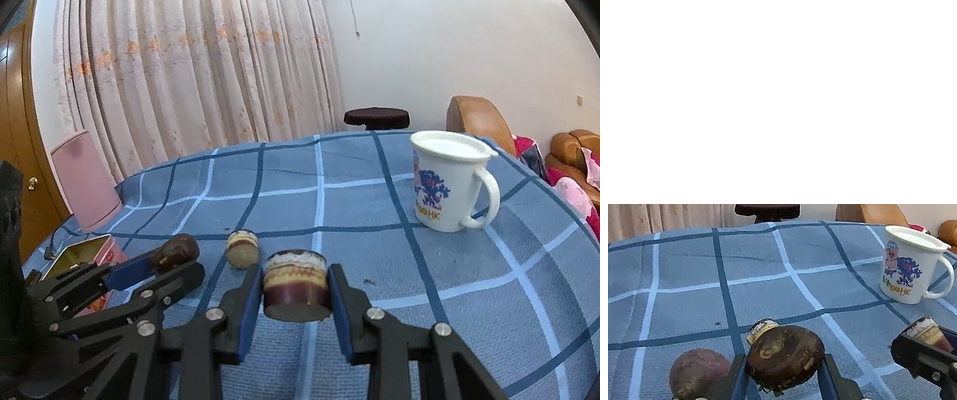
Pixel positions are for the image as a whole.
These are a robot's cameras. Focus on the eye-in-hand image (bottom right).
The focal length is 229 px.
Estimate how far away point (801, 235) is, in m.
0.39
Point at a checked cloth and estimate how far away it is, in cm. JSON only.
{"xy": [690, 283], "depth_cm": 31.0}
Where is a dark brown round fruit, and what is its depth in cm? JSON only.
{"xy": [785, 362], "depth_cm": 10.3}
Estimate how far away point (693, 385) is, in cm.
13.1
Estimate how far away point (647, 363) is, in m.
0.19
